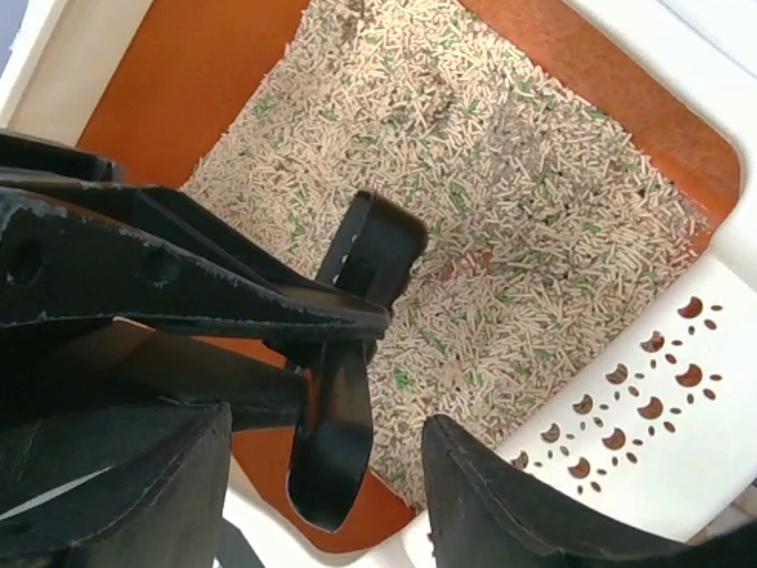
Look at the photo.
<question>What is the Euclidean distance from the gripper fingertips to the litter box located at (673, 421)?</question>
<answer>0.123 m</answer>
